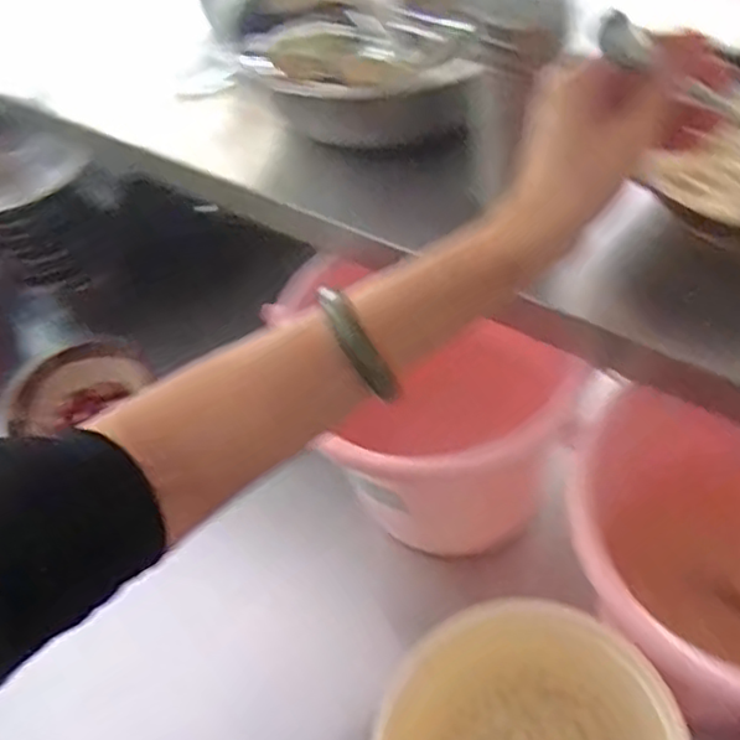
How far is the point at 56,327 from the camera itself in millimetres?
1026

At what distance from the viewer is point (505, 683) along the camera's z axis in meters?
0.601

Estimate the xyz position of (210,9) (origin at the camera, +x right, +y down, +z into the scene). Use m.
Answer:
(-0.135, -0.311, 0.673)

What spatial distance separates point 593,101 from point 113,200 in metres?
0.676

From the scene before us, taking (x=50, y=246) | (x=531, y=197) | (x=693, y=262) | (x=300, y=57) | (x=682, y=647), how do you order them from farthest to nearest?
(x=50, y=246) → (x=300, y=57) → (x=693, y=262) → (x=682, y=647) → (x=531, y=197)

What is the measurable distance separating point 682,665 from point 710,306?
241mm

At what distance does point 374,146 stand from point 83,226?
0.452 m

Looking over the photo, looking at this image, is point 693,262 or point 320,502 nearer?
point 693,262

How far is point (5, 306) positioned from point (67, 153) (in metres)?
0.217

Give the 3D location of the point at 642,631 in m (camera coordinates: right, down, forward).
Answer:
(0.163, 0.156, 0.438)

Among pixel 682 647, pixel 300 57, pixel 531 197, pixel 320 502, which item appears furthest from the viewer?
pixel 320 502

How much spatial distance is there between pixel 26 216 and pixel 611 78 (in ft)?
2.381

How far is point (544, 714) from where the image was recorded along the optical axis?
586 millimetres

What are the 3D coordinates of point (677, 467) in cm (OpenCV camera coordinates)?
(24.6, 7.8, 58.5)

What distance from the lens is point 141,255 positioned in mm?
984

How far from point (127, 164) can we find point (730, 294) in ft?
2.082

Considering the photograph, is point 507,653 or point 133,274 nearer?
point 507,653

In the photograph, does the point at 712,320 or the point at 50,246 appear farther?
the point at 50,246

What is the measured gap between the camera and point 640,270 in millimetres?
521

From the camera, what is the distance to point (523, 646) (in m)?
0.611

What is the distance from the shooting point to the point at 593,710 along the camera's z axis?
581mm

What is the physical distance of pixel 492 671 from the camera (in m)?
0.606

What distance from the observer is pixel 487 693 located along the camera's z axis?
0.599m
